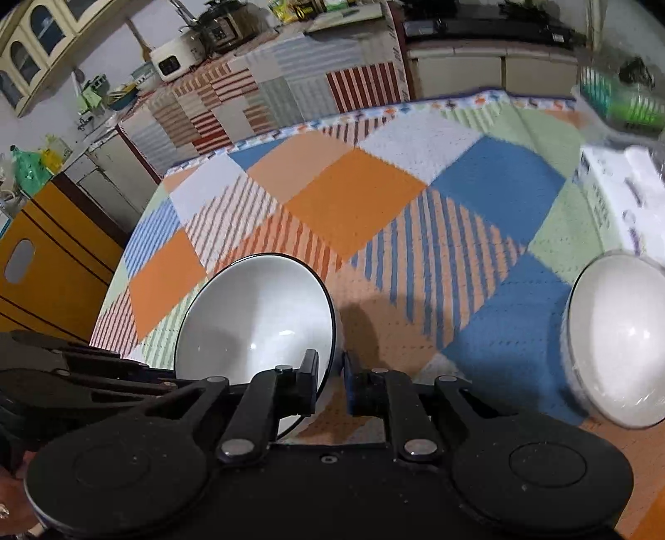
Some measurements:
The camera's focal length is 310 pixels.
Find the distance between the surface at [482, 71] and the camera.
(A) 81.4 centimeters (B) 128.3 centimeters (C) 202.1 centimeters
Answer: A
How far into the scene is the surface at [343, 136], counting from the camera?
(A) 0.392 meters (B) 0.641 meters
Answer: A
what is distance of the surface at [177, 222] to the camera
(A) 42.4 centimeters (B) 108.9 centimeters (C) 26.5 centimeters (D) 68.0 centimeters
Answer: A
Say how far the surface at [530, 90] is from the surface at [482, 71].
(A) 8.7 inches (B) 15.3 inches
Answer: A
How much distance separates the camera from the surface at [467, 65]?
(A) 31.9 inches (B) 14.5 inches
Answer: A
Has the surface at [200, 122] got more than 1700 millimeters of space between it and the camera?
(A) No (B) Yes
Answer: A
